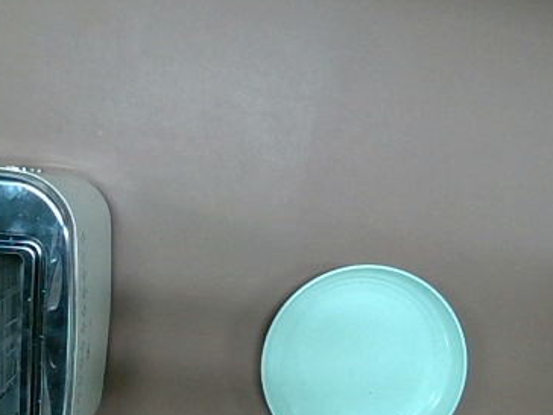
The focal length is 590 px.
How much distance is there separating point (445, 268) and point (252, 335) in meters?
0.20

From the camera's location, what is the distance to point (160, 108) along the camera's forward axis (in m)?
0.56

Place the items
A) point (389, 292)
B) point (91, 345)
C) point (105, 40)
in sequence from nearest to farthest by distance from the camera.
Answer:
point (91, 345), point (105, 40), point (389, 292)

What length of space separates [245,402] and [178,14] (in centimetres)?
38.2

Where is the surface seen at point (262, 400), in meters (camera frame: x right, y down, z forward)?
(-0.015, 0.193, 0.583)

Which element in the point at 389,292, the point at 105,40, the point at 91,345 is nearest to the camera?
the point at 91,345

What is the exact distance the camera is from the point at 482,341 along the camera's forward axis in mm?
609

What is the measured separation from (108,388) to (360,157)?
1.102 feet

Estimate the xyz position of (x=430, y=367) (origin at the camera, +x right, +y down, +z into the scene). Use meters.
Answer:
(0.151, 0.158, 0.595)

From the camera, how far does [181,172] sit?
56.3 cm

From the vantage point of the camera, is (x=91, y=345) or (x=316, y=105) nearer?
(x=91, y=345)

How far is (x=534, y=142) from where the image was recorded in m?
0.61

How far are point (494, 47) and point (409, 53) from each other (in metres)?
0.08

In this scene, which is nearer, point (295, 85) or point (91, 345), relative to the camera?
point (91, 345)

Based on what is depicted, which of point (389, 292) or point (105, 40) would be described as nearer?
point (105, 40)

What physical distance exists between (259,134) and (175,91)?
8.9cm

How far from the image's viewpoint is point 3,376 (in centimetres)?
42.0

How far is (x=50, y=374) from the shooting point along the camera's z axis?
378mm

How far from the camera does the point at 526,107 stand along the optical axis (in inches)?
23.75

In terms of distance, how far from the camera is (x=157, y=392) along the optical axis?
0.57 m

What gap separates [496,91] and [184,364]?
40.1 cm

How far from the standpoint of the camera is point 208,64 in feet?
1.84

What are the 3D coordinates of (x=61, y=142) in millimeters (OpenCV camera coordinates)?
(-206, -63, 547)
